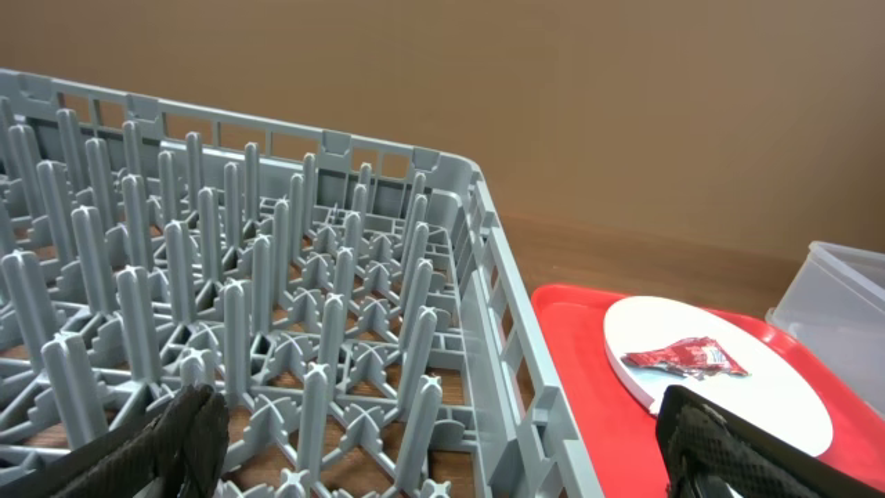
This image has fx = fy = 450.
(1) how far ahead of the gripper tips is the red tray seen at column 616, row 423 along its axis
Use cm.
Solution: Around 17.1 centimetres
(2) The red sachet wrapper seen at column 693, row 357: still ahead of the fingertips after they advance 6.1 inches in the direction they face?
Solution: Yes
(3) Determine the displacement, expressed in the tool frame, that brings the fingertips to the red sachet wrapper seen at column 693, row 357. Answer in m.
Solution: Right 0.223 metres / down 0.188 metres / forward 0.245 metres
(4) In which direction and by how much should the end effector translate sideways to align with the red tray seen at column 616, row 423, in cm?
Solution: Right 12.9 centimetres
